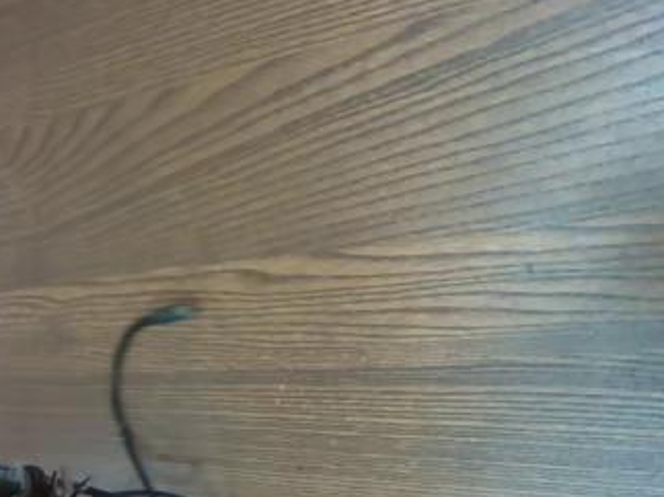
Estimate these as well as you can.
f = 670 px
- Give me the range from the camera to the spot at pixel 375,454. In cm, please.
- 40.8 cm from the camera.
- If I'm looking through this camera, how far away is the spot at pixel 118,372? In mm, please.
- It's about 508 mm away.
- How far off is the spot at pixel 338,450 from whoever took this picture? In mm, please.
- 420 mm.
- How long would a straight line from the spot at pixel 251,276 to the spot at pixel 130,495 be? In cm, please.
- It comes to 21.5 cm.
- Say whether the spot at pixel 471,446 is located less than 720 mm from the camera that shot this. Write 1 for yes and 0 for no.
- 1
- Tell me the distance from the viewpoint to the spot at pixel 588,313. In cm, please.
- 33.3 cm, roughly.
